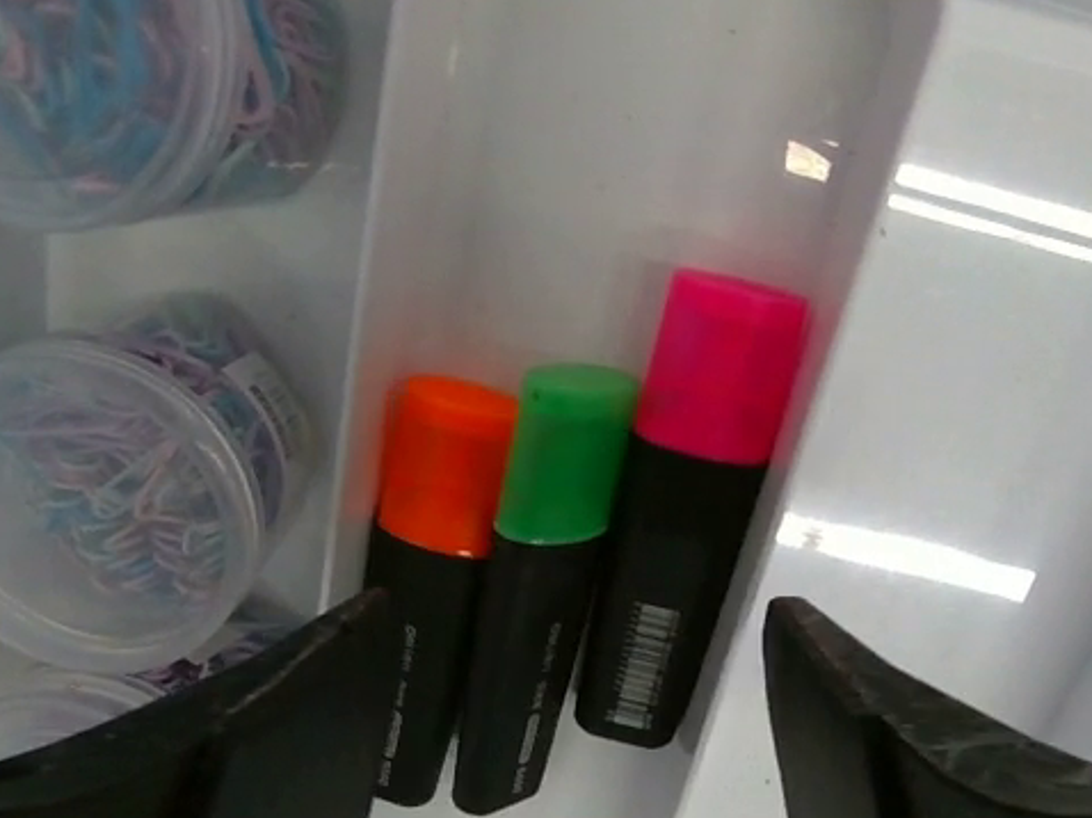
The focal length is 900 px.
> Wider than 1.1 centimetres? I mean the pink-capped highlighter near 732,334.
yes
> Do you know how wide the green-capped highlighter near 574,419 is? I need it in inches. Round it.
~1 inch
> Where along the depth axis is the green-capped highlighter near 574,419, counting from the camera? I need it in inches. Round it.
~7 inches
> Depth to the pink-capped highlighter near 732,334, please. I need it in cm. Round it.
~16 centimetres
